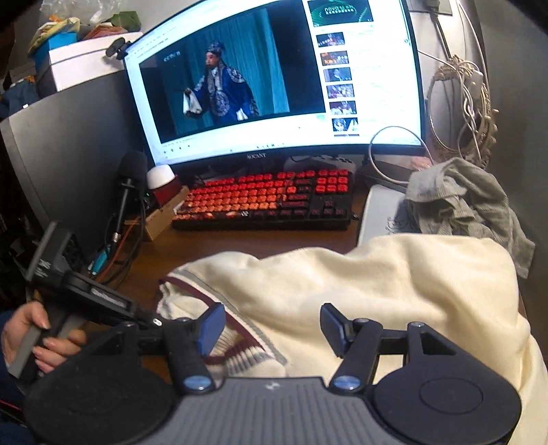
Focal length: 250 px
How far apart are the red keyboard located at (267,199) and the grey garment located at (462,202) in real space, point to point? Reply in plain English.
=> Straight line: 31.7 cm.
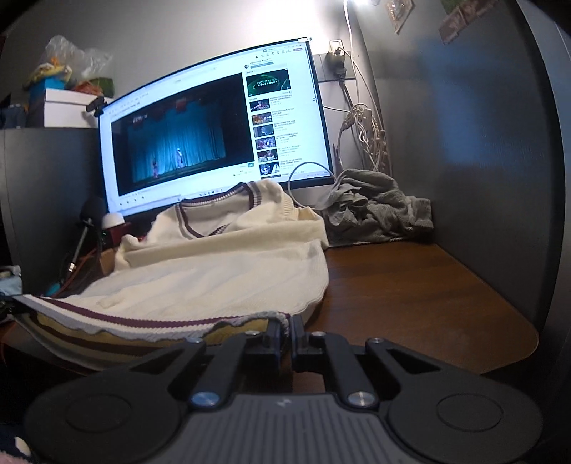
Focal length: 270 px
How far apart are the crumpled grey garment located at (374,211) and the lit monitor located at (214,132) in real space, point to point? Reply in plain English.
=> Straight line: 39.8 cm.
